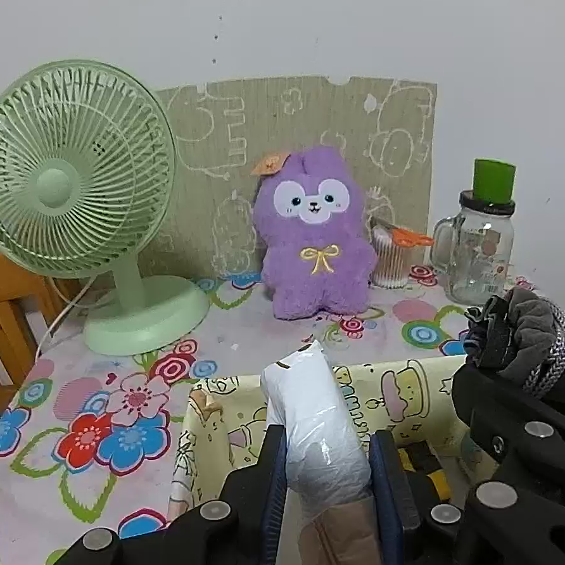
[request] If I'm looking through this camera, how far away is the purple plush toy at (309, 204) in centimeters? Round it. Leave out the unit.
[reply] 44
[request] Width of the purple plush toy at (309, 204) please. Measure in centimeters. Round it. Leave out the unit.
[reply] 12
